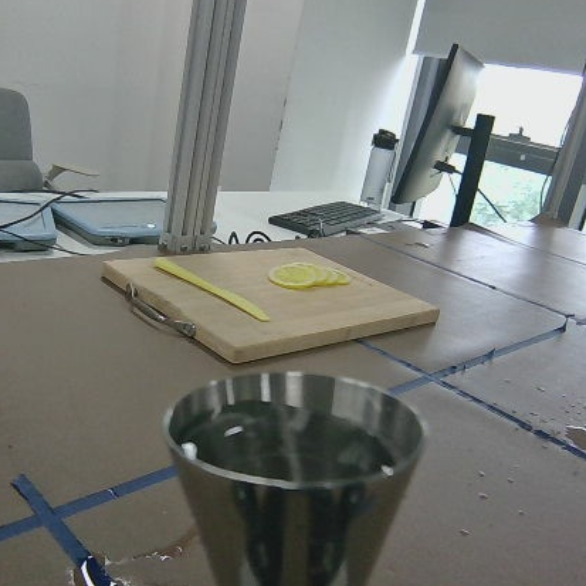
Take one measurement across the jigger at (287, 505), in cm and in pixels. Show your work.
Actual size ≈ 5.8 cm
Opposite edges: (188, 505), (399, 505)
Size in pixels = 399 − 188 = 211 px
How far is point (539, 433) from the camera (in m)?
0.571
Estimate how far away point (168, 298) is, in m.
0.664
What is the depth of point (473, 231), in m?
1.384
